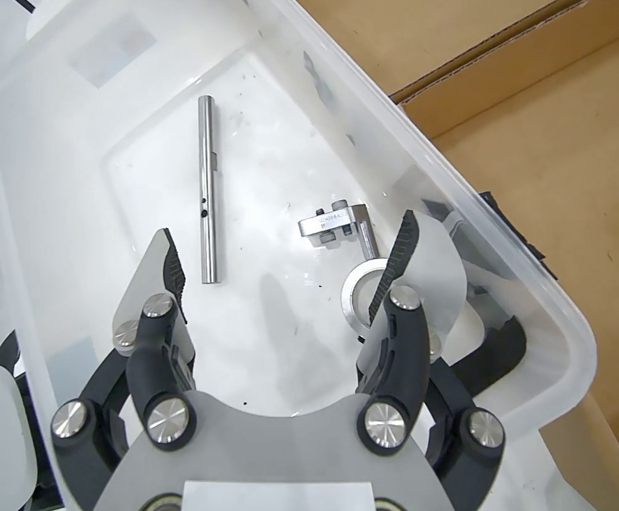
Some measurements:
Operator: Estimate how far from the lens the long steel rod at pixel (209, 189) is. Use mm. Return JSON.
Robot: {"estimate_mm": 219}
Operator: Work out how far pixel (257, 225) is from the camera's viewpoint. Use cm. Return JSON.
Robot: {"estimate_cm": 21.3}
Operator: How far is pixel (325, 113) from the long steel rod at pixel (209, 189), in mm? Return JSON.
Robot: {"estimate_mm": 103}
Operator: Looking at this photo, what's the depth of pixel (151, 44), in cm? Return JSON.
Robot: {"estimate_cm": 20.4}
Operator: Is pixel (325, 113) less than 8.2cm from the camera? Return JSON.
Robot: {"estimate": false}
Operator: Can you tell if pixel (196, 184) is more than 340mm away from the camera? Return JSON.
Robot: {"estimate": false}
